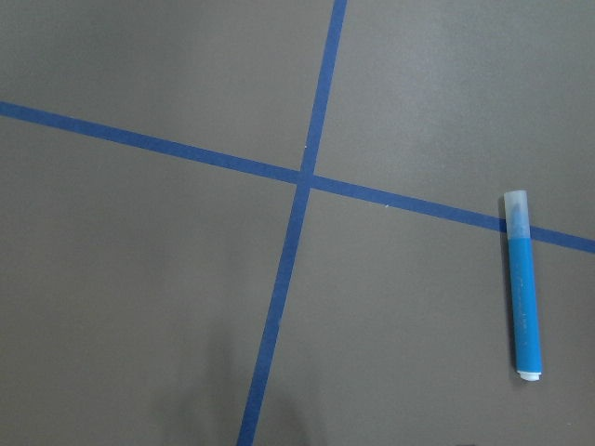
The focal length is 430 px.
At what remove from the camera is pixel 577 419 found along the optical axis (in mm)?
302

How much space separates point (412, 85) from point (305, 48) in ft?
0.288

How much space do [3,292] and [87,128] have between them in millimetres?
124

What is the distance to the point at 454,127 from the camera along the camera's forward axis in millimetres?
333

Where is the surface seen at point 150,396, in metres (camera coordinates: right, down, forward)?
(-0.096, 0.111, 0.280)

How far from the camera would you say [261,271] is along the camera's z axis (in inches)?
11.83

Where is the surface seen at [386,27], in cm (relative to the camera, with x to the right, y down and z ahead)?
(7.1, -15.7, 34.3)

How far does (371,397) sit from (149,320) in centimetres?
15.8

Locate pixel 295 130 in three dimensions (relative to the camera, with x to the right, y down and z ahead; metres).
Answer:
(-0.002, -0.070, 0.321)

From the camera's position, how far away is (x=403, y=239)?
313 millimetres

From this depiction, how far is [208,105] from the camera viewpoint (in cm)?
31.9

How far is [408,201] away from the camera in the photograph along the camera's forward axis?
1.047 ft

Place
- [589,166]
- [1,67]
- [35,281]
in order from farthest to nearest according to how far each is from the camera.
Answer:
1. [589,166]
2. [1,67]
3. [35,281]

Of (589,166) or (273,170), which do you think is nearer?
(273,170)

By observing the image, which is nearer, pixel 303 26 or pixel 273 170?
pixel 273 170

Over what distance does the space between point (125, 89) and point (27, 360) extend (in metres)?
0.197

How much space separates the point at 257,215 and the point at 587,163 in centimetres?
26.1

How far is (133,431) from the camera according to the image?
27.5 centimetres

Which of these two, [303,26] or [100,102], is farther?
[303,26]

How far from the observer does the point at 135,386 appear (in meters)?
0.280

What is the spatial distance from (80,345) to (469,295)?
26.8 centimetres

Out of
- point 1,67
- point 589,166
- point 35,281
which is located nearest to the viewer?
point 35,281

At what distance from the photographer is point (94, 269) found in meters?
0.291
